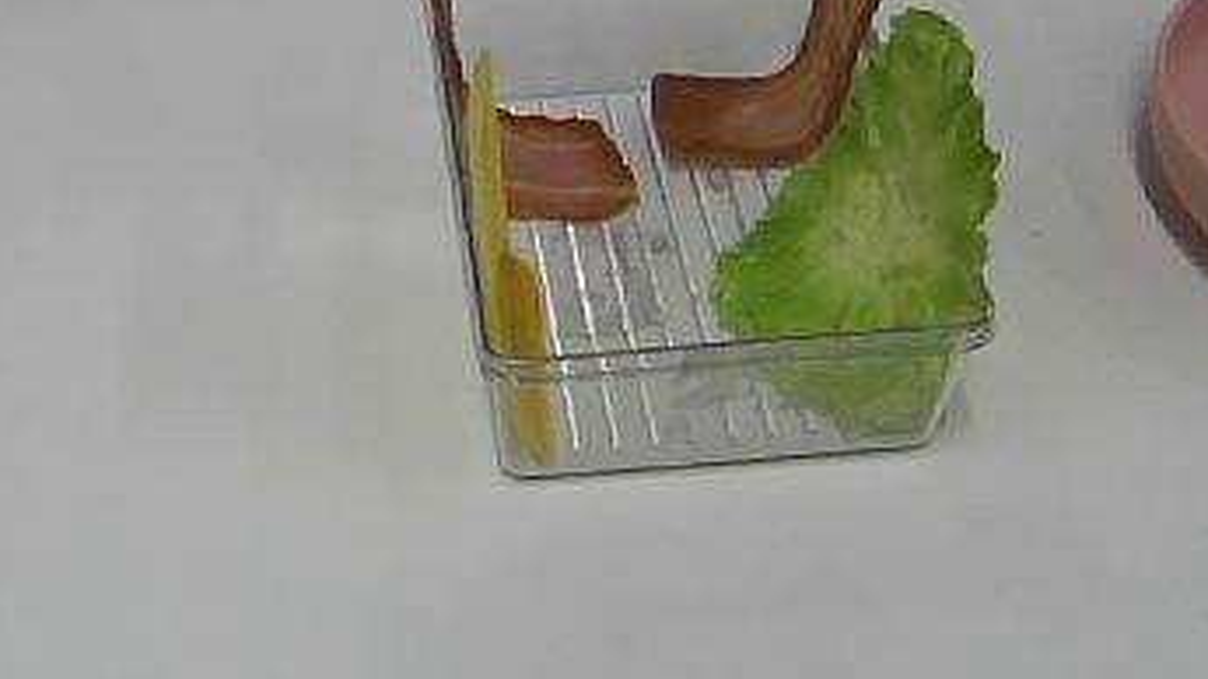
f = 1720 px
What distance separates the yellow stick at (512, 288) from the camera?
about 46.8 cm
